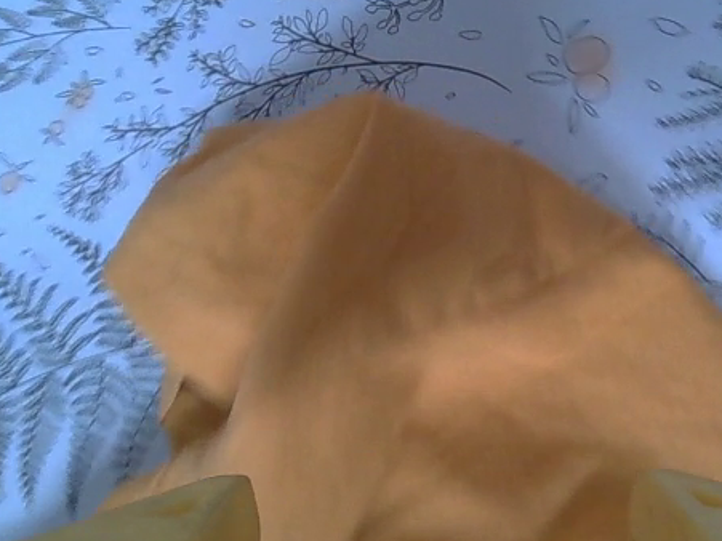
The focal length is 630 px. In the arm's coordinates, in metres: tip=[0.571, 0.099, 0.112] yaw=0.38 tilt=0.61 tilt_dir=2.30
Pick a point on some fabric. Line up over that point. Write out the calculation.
Fabric: at (450, 356)
Where the gripper would land: (503, 435)
Offset right in the picture ~ -0.012 m
Offset up in the picture ~ 0.020 m
Picture right, in the arm's axes = (cos(yaw), sin(yaw)) = (cos(0.38), sin(0.38)) = (0.929, 0.371)
Picture up, in the arm's axes = (-sin(yaw), cos(yaw)) = (-0.371, 0.929)
Move = offset right * picture right + offset up * picture up = -0.012 * (0.929, 0.371) + 0.020 * (-0.371, 0.929) = (-0.019, 0.014) m
Goal = tip + move = (0.571, 0.099) + (-0.019, 0.014) = (0.552, 0.113) m
Length of the move = sqrt((-0.019)**2 + 0.014**2) = 0.024 m
Lined up before moving (within 0.02 m)? 0.024 >= 0.02, so no
